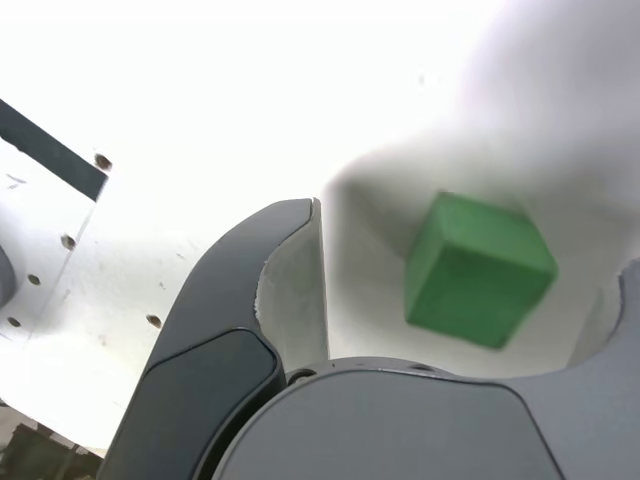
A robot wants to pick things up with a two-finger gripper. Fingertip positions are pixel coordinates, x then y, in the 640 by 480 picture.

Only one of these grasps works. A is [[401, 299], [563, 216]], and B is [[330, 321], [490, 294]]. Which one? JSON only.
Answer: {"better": "A", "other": "finger_hits_object"}

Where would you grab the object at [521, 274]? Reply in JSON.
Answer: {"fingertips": [[377, 269], [570, 220]]}

